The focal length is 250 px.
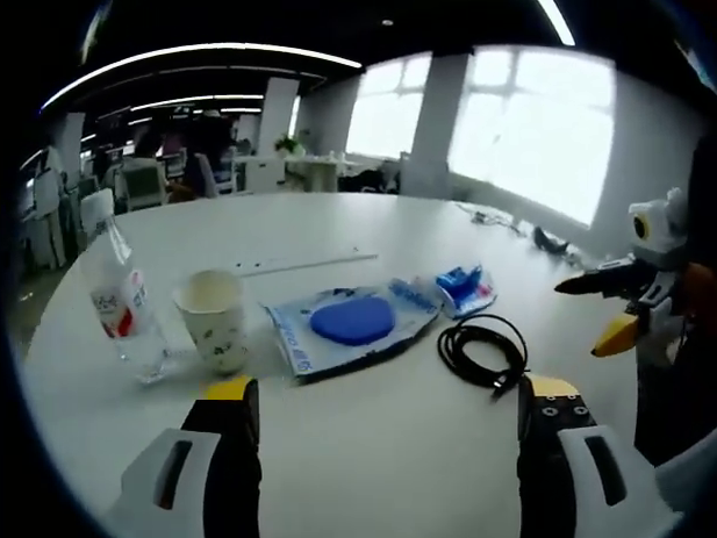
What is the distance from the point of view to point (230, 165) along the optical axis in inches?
87.61

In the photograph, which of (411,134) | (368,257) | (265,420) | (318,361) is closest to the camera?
(265,420)

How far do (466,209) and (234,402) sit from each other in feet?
4.441

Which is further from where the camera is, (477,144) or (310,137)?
(310,137)

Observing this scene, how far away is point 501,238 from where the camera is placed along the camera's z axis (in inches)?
32.24

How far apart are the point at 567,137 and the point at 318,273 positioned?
241.8cm

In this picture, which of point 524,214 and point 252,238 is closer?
point 252,238

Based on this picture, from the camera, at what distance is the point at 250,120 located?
453.8cm

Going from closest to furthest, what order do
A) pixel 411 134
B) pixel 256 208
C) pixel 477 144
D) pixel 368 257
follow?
pixel 368 257, pixel 256 208, pixel 477 144, pixel 411 134

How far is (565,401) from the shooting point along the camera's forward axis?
0.201 ft

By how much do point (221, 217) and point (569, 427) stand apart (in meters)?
0.726

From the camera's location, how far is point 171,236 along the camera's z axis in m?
0.450

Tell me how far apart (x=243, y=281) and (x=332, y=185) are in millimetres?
3031

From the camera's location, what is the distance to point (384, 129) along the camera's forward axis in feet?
11.046

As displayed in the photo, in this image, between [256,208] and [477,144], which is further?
[477,144]

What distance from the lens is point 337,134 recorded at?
14.321 feet

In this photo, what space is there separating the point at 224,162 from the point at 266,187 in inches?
29.02

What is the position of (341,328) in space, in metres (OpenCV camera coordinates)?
(-0.020, 0.066, 0.271)

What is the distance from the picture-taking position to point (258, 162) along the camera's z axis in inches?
101.42

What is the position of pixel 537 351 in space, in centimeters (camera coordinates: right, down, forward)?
(25.9, 12.0, 27.7)

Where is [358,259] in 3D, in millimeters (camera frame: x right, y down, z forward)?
(0, -17, 463)

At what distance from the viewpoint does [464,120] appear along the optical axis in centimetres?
222.4

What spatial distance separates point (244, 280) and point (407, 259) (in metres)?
0.312
